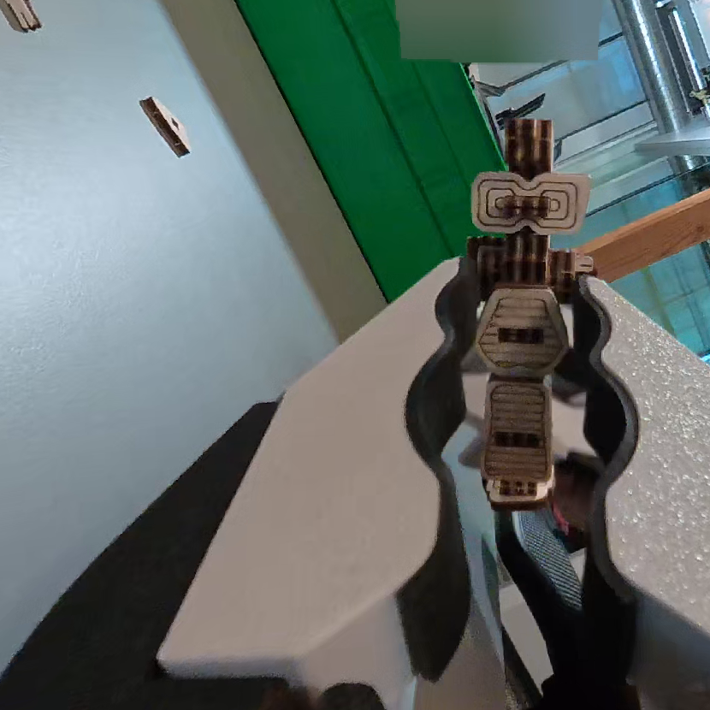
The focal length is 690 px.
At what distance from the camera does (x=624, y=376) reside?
0.094 m

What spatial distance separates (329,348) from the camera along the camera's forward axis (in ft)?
0.975

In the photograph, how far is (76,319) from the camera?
158mm

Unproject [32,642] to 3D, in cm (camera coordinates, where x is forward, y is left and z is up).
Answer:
(7.6, 2.8, -2.7)

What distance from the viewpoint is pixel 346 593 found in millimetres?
72

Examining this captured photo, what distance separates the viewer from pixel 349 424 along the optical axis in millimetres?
95

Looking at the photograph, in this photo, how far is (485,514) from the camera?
1.466 ft

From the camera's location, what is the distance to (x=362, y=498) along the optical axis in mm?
83

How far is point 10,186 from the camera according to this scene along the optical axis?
0.522 feet

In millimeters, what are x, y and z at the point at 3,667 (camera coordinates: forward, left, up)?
(110, 44, -42)

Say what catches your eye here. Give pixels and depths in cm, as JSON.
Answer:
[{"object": "layered wooden assembly", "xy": [522, 343], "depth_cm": 13.5}]
